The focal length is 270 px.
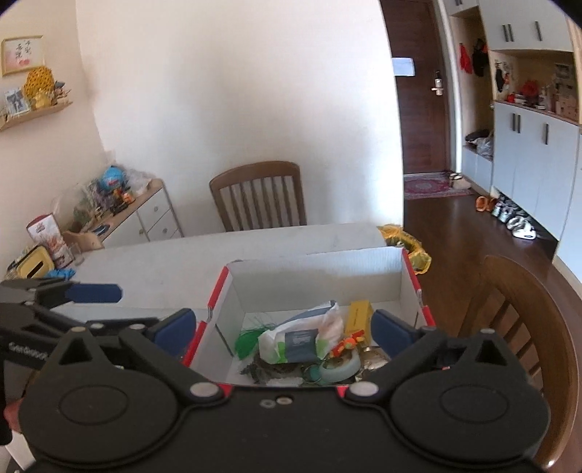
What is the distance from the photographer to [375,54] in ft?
3.168

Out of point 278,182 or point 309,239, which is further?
point 278,182

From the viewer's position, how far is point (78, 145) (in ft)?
3.595

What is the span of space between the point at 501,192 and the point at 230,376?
258.0 centimetres

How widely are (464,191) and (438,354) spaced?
2.961 metres

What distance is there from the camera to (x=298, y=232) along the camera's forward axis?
2.279ft

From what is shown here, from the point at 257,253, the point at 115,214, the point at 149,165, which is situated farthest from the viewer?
the point at 149,165

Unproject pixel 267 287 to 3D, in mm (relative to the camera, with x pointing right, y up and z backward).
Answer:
(-31, -65, -442)

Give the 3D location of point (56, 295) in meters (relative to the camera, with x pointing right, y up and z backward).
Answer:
(-0.199, -0.042, -0.168)

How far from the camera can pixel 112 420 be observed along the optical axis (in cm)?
3.8

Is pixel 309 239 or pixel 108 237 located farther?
pixel 108 237

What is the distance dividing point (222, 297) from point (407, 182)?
2.785m

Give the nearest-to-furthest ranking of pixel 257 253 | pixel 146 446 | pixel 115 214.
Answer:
pixel 146 446 → pixel 257 253 → pixel 115 214

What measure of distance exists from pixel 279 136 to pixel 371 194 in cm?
56.2

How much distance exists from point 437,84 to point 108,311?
329.1cm

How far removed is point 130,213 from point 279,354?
3.742 feet

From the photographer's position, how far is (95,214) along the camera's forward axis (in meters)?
1.134

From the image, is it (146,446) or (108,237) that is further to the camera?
(108,237)

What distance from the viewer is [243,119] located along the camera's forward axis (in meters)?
1.204

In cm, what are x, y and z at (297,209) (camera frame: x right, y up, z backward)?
(5.9, 18.9, -133.6)

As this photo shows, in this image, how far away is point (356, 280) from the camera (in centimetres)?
41.6

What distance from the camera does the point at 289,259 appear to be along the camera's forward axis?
411mm

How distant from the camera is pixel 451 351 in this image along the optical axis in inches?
2.91
